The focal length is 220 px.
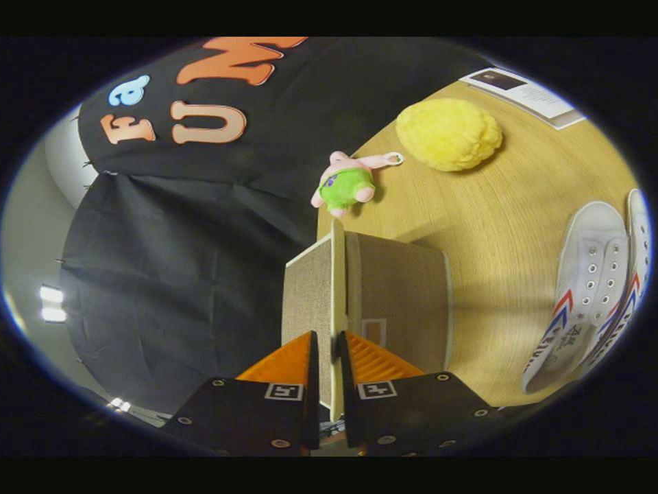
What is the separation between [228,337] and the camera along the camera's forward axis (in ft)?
2.172

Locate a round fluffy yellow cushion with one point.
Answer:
(448, 134)

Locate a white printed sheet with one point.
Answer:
(525, 92)

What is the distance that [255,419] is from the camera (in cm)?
5.2

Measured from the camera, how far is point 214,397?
0.194 ft

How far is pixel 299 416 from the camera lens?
5.6 centimetres

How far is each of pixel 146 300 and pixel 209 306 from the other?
9.96 inches

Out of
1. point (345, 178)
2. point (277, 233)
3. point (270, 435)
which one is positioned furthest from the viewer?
point (277, 233)

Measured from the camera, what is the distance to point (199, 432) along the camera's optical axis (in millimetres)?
40

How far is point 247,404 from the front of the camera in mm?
59

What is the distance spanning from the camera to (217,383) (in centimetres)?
6.8

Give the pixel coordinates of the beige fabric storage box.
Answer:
(401, 302)

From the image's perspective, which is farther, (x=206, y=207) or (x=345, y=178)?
(x=206, y=207)

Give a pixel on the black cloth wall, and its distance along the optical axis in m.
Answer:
(168, 274), 0.604 m

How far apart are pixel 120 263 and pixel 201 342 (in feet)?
1.440

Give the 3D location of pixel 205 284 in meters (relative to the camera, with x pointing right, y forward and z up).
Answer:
(-0.424, 0.664, -0.124)

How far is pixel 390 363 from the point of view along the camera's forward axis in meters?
0.095

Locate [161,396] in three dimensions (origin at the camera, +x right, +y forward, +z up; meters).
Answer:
(-0.623, 0.480, -0.563)

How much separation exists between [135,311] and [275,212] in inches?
25.92

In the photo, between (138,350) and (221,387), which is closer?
(221,387)

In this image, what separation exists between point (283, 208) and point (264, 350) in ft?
1.743
